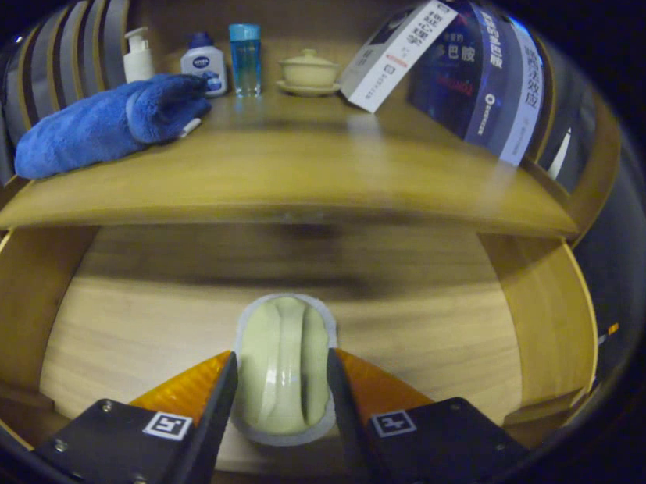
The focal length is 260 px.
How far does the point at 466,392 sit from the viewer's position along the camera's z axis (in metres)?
0.158

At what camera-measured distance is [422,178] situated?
0.159 metres

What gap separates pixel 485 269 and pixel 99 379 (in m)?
0.423

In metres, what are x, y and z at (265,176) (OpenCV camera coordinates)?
(-0.031, -0.042, 0.135)

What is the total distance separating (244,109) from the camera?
0.790 feet

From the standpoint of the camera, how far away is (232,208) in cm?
11.6

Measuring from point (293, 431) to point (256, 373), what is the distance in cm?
4.5

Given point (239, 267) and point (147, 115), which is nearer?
point (147, 115)

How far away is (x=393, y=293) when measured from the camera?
0.230 metres

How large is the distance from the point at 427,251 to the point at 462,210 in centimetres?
14.5

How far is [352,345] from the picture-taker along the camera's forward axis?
0.615 feet

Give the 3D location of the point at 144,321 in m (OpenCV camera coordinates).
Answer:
(-0.152, 0.078, 0.172)

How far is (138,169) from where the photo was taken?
0.134 m

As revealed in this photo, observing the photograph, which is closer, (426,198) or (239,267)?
(426,198)

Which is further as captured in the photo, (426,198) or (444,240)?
(444,240)

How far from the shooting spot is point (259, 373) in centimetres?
12.2

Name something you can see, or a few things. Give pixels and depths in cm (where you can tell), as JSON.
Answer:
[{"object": "leaning box", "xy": [397, 54]}, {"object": "blue towel", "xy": [108, 122], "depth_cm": 10.6}, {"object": "white pump bottle", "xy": [139, 54]}, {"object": "clear blue bottle", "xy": [245, 58]}, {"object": "saucer", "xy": [309, 90], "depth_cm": 26.6}, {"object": "open drawer", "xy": [108, 342], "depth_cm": 14.6}]

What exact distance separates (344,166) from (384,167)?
0.029 m
